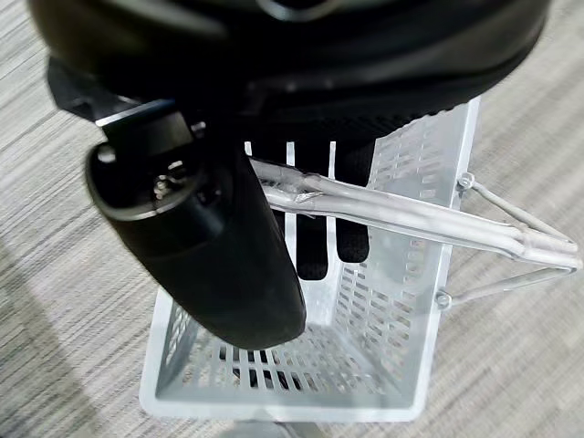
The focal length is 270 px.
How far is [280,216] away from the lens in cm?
11.0

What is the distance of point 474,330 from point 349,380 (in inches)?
16.92

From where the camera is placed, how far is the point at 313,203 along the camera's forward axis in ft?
0.321

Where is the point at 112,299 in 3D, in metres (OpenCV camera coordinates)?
(-0.409, 0.165, 0.632)

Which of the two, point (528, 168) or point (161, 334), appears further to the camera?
point (528, 168)

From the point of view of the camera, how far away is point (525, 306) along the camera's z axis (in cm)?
57.6

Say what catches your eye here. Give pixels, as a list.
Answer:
- white wire basket (402, 273)

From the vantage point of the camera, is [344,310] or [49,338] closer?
[344,310]

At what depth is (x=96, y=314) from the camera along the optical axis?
0.627 m

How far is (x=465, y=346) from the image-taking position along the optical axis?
1.862 feet

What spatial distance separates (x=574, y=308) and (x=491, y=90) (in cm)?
52.6

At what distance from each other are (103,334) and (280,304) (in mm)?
713

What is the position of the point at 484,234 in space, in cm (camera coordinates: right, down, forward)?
(7.4, 0.3, 10.6)

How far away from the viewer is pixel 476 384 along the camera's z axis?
0.552 m

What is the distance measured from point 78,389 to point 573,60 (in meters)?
1.404

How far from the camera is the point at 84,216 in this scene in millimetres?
683

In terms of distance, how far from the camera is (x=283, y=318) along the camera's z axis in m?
0.083

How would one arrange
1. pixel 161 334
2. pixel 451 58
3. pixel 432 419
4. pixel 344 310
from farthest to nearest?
pixel 432 419 > pixel 344 310 > pixel 161 334 > pixel 451 58
